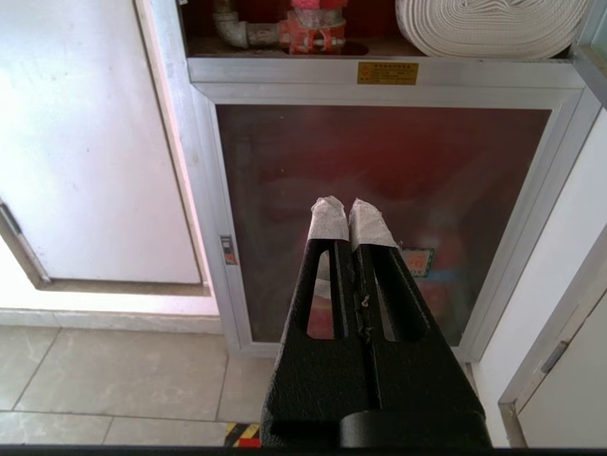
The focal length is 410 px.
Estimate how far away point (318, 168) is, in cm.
76.3
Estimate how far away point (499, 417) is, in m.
1.035
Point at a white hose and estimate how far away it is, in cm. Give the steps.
Pixel: (480, 29)
Edge pixels: (401, 29), (578, 29)
Size in pixels = 578 - 401 = 177 px
Actual size ≈ 26.4 cm
Depth = focal length · actual size / size in pixels = 410 · 26.4 / 177 = 61.2 cm
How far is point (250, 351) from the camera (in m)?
1.149
